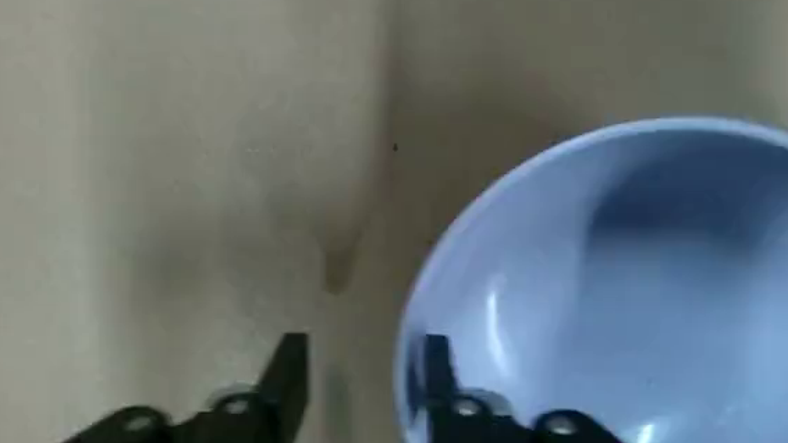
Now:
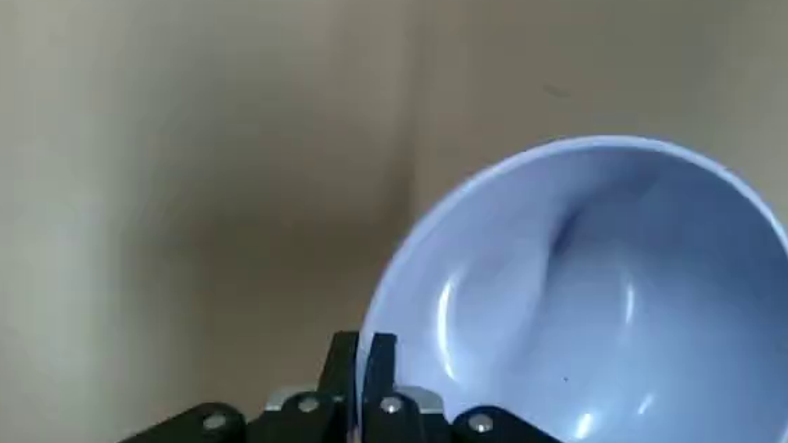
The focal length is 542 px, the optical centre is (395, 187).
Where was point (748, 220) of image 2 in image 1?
out of view
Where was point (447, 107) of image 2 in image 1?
out of view
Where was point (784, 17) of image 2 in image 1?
out of view
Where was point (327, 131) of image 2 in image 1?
out of view
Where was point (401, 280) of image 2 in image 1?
moved
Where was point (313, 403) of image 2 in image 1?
on the gripper
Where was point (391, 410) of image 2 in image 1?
on the gripper
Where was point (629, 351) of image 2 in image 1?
out of view
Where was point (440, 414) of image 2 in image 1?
on the gripper
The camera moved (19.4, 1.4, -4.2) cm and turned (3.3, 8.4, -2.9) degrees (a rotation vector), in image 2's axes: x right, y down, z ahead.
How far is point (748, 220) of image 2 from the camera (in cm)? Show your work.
In image 1: out of view, so can't triangulate
Estimated depth ≈ 14.6 cm
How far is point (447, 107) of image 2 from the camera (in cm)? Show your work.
In image 1: out of view, so can't triangulate
Estimated depth ≈ 25.9 cm
